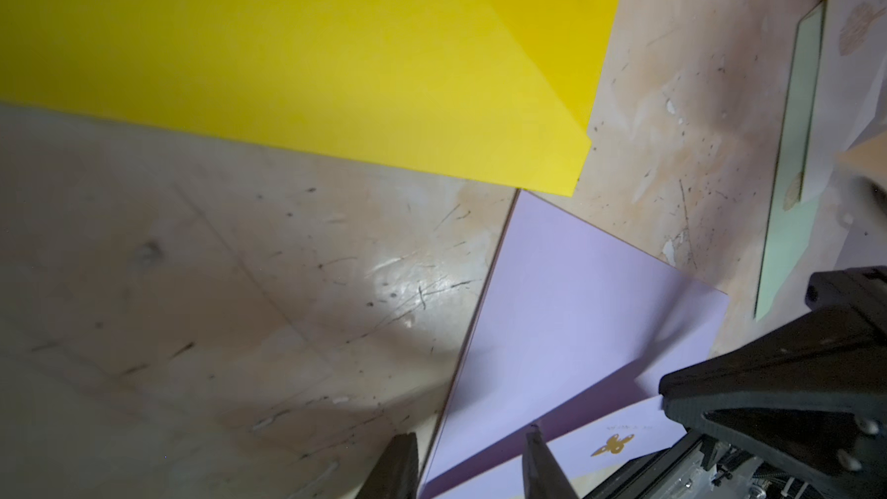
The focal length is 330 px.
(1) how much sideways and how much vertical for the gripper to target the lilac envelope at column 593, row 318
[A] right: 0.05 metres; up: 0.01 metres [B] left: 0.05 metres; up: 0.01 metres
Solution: A
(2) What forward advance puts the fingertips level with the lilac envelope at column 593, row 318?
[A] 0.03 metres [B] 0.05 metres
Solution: B
